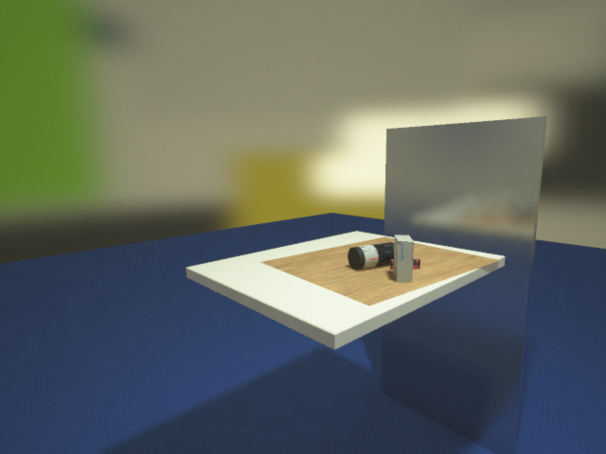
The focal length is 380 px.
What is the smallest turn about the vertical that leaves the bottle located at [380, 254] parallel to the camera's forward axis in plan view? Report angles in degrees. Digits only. 64
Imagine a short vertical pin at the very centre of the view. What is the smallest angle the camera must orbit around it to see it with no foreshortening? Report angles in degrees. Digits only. 10
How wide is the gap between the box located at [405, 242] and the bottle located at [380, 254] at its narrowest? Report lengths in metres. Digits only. 0.047
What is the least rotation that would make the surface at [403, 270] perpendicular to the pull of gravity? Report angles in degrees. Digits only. 90
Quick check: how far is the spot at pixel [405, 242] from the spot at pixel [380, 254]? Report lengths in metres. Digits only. 0.127
